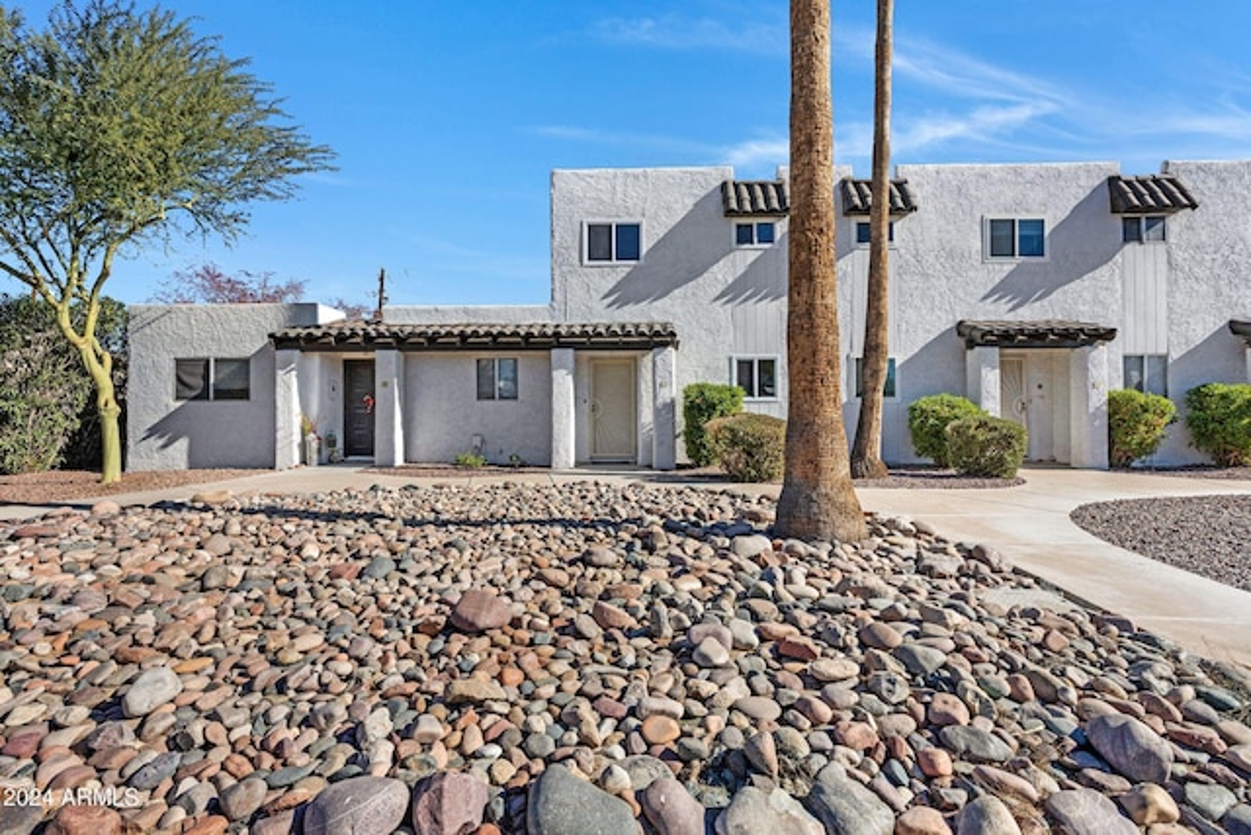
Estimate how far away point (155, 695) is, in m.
3.201
